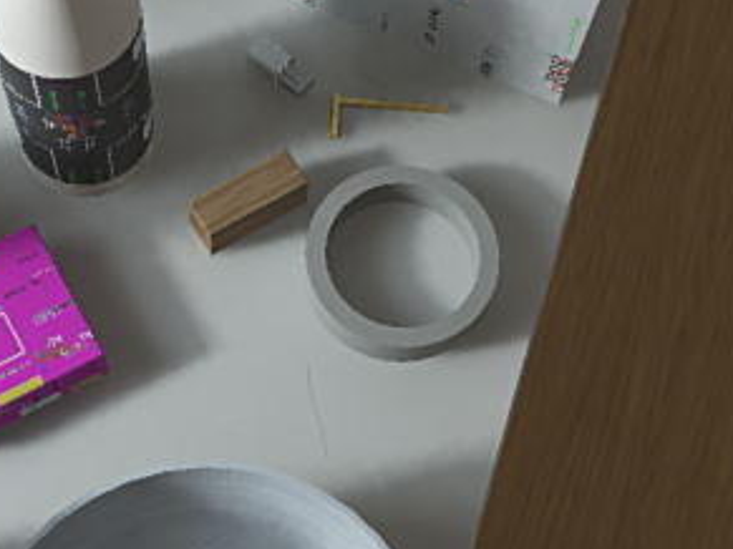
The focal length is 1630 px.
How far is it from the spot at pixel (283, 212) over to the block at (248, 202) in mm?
29 mm

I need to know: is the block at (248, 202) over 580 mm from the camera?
yep

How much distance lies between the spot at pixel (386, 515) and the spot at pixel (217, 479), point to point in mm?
97 mm

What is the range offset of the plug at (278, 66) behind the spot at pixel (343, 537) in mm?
119 mm

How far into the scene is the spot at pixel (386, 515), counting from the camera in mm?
773 mm

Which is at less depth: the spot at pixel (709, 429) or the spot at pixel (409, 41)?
the spot at pixel (409, 41)

